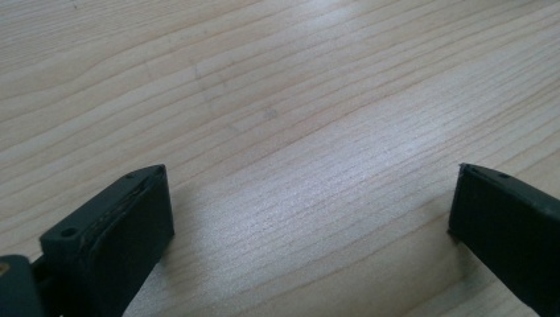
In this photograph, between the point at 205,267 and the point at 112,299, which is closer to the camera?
the point at 112,299

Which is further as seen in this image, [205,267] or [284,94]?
[284,94]

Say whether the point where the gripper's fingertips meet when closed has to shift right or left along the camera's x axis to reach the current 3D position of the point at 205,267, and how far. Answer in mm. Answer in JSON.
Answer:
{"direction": "left", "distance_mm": 34}

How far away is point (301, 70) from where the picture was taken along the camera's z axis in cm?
12.3

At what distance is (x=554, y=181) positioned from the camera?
10.2cm

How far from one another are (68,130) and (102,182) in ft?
0.097

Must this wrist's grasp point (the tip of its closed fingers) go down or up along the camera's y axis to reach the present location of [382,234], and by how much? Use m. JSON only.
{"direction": "down", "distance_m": 0.018}

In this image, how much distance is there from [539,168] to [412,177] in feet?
0.154

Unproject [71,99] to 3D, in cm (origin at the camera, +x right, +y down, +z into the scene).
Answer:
(-8.7, -2.5, 11.9)

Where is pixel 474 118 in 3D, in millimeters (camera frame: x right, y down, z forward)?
(77, -16, 113)

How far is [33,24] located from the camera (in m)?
0.136

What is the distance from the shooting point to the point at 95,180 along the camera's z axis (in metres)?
0.105

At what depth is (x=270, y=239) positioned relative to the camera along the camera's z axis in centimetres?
9.6

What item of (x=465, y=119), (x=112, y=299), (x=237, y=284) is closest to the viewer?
(x=112, y=299)

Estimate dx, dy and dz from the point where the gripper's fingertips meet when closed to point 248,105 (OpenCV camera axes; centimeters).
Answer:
(-2.2, -2.9, 0.3)

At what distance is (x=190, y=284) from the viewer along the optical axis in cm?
9.1

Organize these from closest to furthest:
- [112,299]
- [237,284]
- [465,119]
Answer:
[112,299] → [237,284] → [465,119]

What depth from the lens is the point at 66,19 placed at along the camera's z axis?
0.450 feet

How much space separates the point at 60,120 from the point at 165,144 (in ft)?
0.152

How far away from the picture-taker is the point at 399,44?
128 mm

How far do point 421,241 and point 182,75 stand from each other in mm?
112

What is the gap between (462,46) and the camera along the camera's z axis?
0.418 ft

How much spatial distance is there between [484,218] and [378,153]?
0.135ft

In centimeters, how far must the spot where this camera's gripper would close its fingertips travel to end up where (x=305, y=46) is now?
5.9

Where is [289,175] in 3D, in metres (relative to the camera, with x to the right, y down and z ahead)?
(0.004, 0.006, 0.105)

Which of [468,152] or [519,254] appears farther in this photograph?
[468,152]

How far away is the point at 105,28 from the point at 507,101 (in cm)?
18.0
